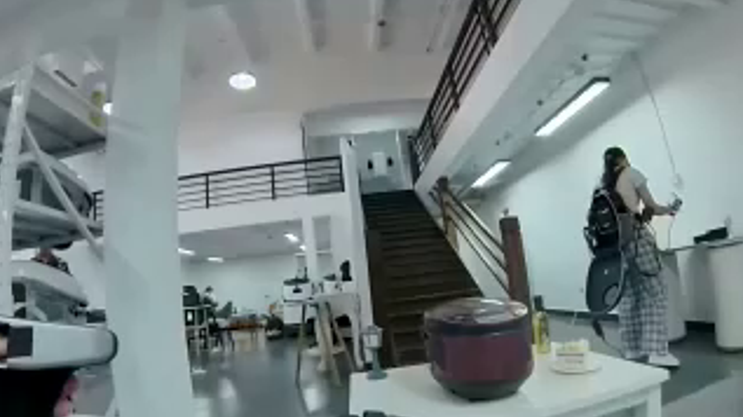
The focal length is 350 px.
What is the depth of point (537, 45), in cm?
226.9
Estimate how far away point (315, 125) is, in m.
8.324
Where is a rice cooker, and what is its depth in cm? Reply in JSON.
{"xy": [479, 345], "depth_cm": 77.7}
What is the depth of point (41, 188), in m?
1.013
